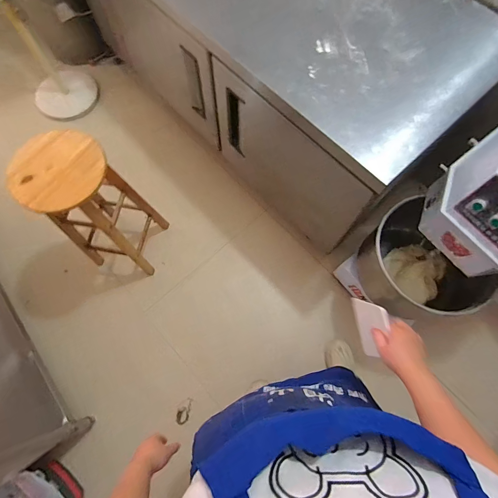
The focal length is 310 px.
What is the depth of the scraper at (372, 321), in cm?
68.9
